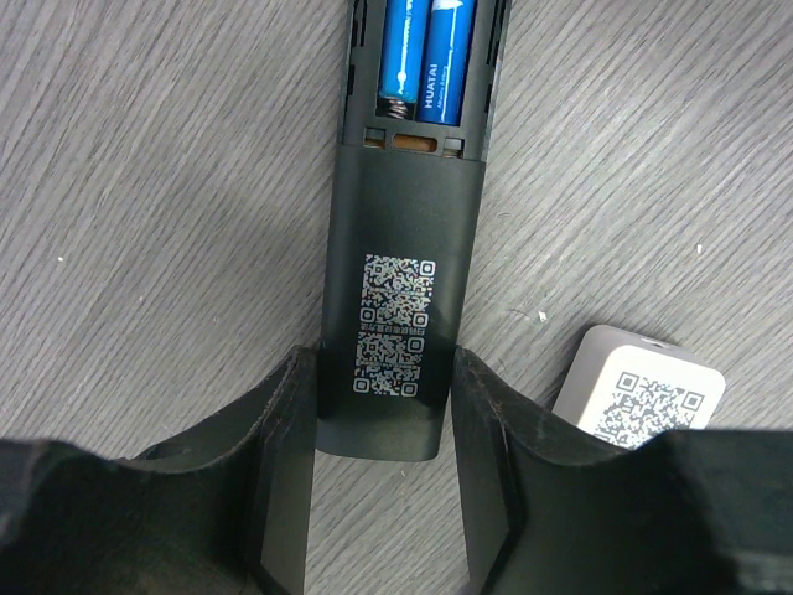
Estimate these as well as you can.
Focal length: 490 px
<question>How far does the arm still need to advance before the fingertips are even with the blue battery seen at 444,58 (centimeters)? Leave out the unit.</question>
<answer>3.9</answer>
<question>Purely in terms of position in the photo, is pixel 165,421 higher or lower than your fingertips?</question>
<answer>Lower</answer>
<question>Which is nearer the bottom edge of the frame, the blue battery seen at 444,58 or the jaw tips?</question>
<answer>The jaw tips</answer>
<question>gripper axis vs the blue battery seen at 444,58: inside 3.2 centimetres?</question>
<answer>No</answer>
